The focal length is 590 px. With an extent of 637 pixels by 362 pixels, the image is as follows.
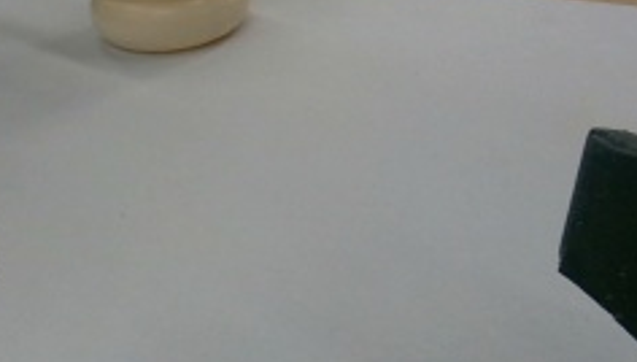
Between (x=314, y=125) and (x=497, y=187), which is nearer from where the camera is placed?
(x=497, y=187)

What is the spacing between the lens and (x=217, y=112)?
0.946 feet

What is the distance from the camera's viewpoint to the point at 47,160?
0.254 m

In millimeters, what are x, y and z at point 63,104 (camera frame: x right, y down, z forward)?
(-137, -41, 299)

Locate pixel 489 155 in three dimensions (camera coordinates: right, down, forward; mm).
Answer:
(69, -11, 253)

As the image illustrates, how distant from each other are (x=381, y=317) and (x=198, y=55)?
0.719 ft

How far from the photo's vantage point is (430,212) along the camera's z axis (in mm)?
223

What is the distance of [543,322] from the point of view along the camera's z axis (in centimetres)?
18.2

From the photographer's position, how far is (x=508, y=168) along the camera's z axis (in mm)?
245

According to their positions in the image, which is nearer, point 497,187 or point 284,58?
point 497,187

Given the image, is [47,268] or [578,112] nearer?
[47,268]

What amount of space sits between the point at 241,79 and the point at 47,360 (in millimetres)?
188

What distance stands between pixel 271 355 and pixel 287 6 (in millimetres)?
293

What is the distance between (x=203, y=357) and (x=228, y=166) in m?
0.098

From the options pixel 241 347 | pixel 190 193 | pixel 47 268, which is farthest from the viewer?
pixel 190 193

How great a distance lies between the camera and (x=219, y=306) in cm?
18.6

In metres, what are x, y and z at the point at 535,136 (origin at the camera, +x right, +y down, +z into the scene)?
(0.090, -0.019, 0.264)

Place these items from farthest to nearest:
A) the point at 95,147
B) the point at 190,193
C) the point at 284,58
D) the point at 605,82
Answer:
1. the point at 284,58
2. the point at 605,82
3. the point at 95,147
4. the point at 190,193

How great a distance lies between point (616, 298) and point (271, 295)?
0.117m

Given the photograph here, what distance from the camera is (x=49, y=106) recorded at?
0.969 feet

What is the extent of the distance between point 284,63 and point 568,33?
16.0 centimetres

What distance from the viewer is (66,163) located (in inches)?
9.95

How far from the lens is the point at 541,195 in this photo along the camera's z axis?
0.230 meters
